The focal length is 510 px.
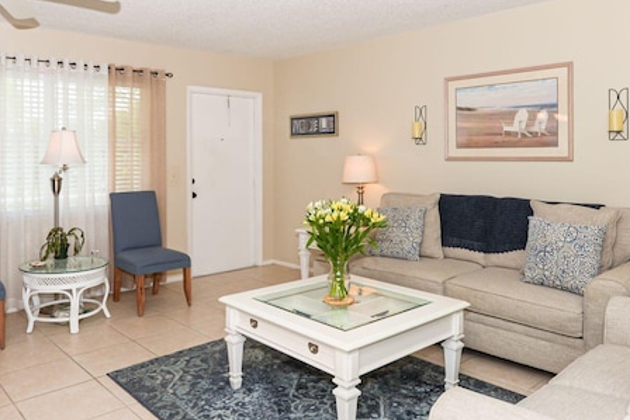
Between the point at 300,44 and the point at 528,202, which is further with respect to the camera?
the point at 300,44

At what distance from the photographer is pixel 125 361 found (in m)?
3.28

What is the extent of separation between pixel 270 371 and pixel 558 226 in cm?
202

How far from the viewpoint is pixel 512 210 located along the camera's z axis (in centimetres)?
387

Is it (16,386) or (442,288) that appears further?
(442,288)

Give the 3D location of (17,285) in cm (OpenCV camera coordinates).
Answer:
(-255, 65, 425)

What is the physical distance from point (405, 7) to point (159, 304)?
3.22 metres

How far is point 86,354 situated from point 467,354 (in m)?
2.53

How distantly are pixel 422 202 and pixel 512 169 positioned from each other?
740 mm

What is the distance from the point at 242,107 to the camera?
5.86 metres

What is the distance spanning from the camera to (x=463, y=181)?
4.45m

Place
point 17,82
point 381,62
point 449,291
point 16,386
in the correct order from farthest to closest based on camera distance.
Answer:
point 381,62, point 17,82, point 449,291, point 16,386

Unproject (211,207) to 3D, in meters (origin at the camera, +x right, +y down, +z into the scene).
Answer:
(-1.16, -0.04, 5.67)

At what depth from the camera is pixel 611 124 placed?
3.59 m

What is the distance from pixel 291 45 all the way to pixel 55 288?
10.4 ft

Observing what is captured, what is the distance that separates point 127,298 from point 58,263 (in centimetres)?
92

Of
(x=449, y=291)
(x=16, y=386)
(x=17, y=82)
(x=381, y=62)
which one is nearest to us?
(x=16, y=386)

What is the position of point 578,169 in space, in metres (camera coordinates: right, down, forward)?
(1.90, -0.30, 3.83)

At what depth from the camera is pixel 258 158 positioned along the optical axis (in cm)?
604

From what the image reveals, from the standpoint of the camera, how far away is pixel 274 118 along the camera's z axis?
20.0 ft

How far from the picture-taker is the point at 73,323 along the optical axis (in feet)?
12.3

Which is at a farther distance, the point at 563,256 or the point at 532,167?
the point at 532,167

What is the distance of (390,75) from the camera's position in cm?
485
